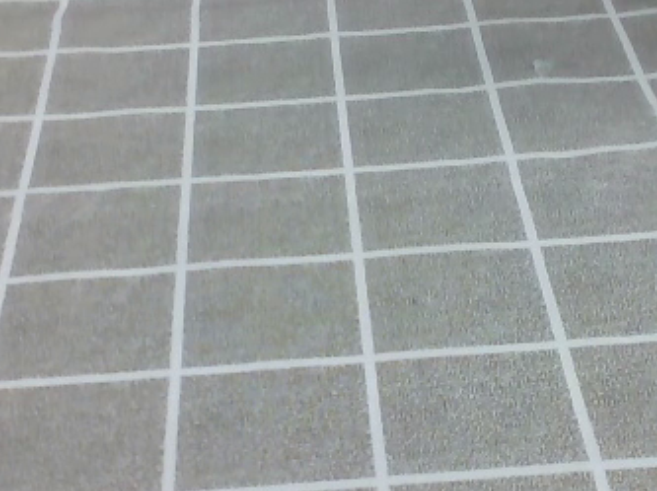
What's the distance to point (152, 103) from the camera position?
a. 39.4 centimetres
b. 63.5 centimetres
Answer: a
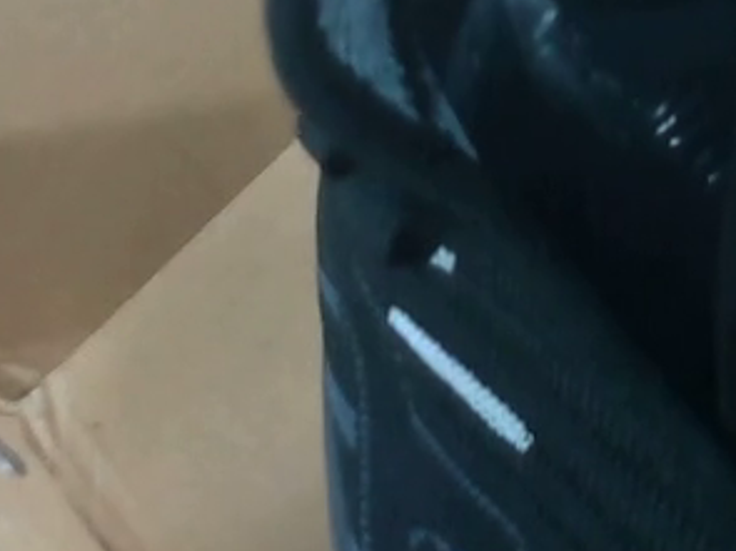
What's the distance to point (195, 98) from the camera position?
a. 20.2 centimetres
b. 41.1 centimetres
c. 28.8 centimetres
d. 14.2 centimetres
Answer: b
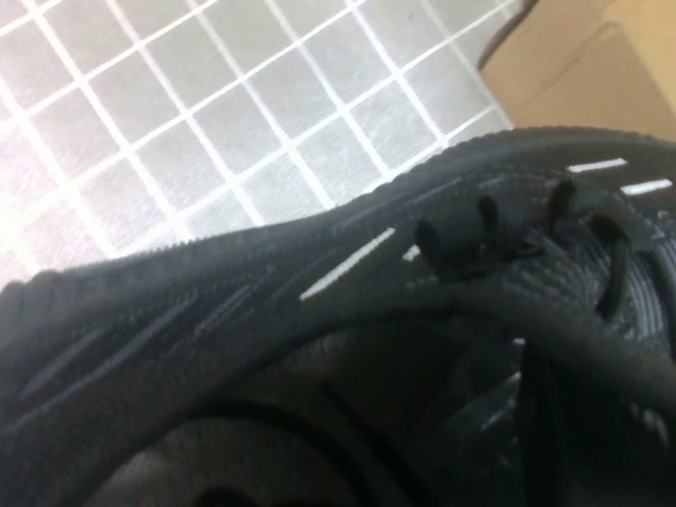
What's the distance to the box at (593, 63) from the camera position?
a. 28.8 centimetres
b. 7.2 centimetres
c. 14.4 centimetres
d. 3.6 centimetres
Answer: a
